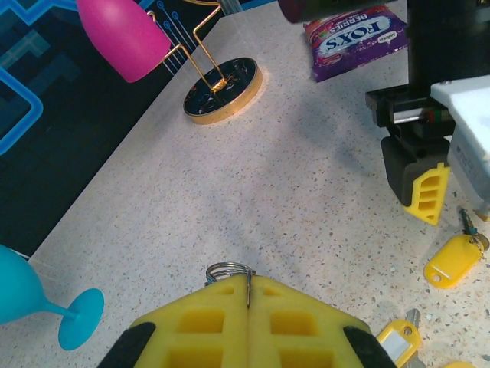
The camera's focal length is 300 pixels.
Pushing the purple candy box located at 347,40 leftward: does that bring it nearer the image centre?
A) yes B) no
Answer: A
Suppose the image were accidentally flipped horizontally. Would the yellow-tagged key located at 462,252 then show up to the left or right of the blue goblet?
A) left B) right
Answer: A
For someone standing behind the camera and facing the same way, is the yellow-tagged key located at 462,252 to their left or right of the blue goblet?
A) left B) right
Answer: B
